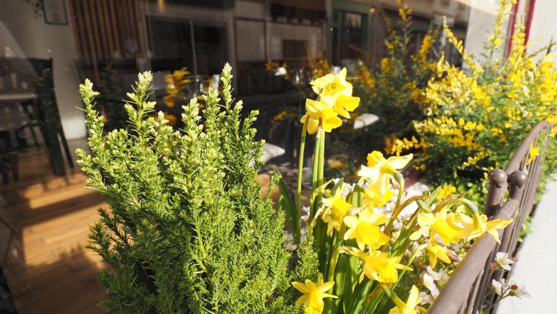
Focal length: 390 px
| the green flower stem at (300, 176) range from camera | 0.50 m |
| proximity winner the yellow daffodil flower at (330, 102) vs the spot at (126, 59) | the yellow daffodil flower at (330, 102) |
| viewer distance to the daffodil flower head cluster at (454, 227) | 0.37 m |
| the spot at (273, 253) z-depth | 0.42 m |
